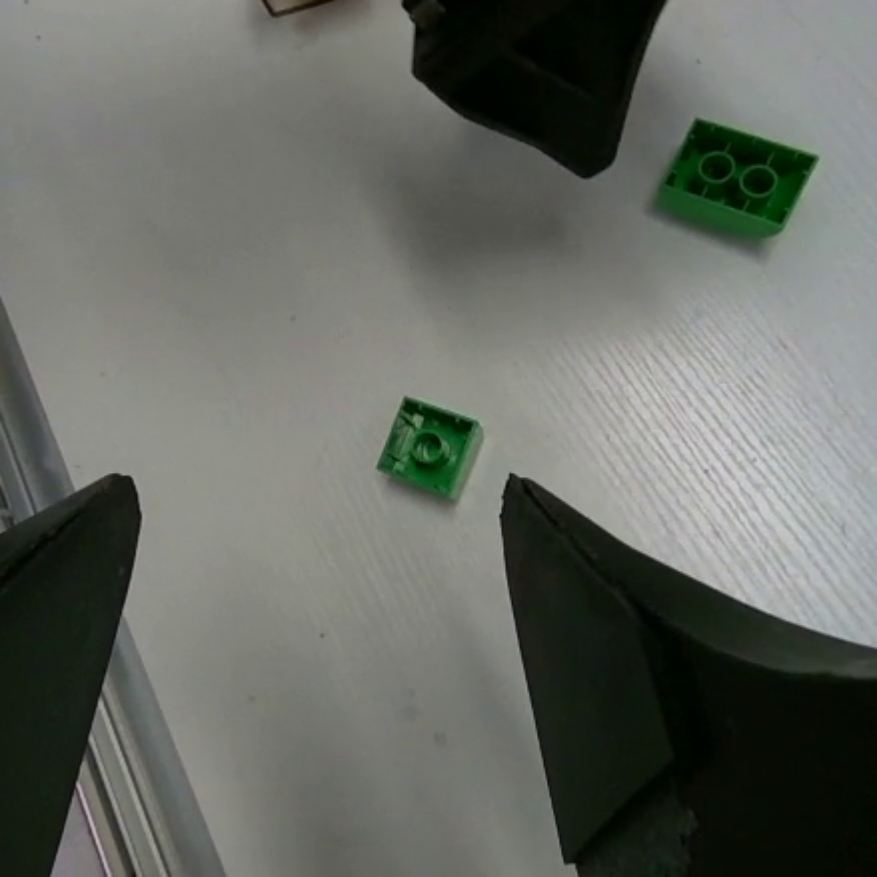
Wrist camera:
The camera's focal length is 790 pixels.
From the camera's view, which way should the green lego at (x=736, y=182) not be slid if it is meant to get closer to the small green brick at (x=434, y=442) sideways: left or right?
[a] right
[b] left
a
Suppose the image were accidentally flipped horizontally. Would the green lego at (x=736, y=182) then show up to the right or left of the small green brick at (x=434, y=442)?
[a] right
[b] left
b
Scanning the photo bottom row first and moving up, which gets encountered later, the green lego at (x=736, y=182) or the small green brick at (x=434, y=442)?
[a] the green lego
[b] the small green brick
a
